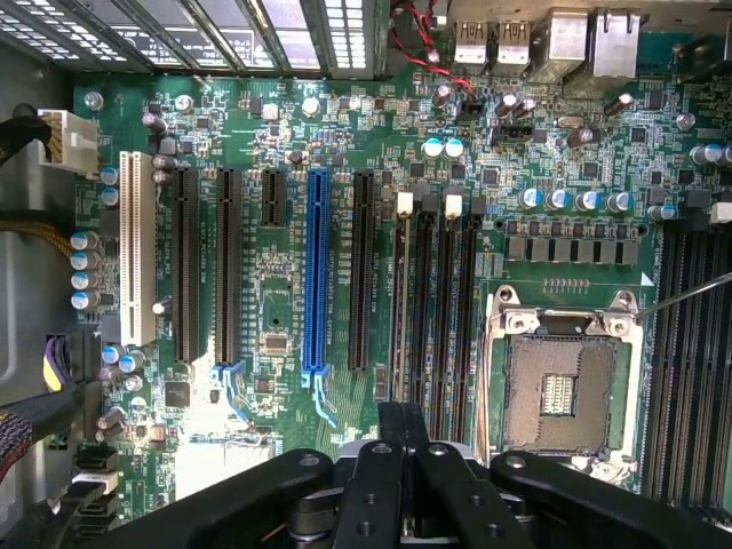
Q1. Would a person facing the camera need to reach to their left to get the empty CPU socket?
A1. yes

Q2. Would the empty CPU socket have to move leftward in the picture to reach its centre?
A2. yes

